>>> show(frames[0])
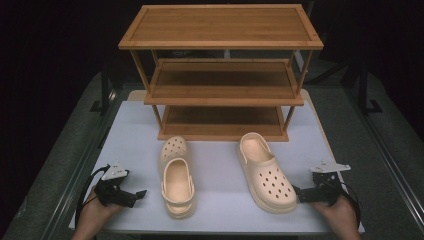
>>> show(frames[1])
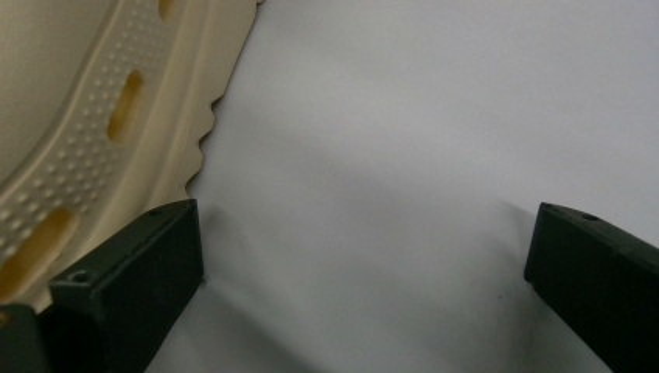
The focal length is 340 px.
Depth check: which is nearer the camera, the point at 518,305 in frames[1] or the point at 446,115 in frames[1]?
The point at 518,305 in frames[1]
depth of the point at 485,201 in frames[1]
131 millimeters
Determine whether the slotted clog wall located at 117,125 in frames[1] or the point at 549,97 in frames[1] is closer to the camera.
The slotted clog wall located at 117,125 in frames[1]
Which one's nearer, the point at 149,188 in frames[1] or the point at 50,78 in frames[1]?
The point at 50,78 in frames[1]
